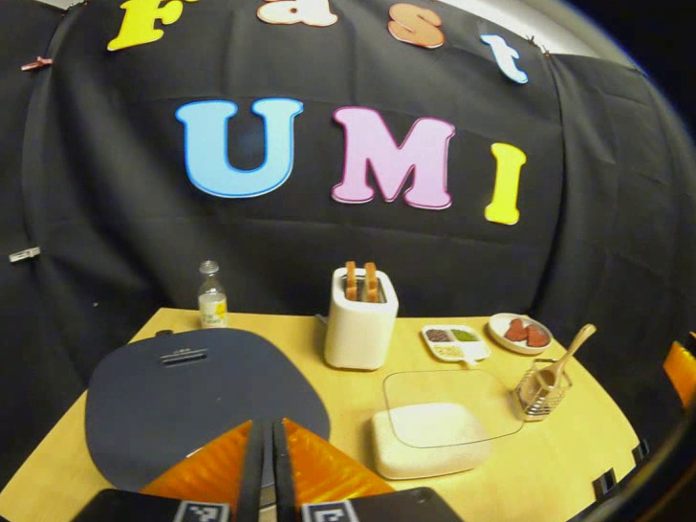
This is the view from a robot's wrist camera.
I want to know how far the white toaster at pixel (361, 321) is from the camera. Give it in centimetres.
55.1 centimetres

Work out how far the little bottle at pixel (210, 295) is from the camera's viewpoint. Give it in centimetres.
62.8 centimetres

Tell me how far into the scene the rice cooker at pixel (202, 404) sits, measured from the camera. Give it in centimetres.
22.5 centimetres

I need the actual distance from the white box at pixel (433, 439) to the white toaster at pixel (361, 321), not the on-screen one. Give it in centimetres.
27.1 centimetres

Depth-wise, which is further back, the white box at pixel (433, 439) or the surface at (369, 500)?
The white box at pixel (433, 439)

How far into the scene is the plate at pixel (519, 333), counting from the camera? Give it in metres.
0.751 metres

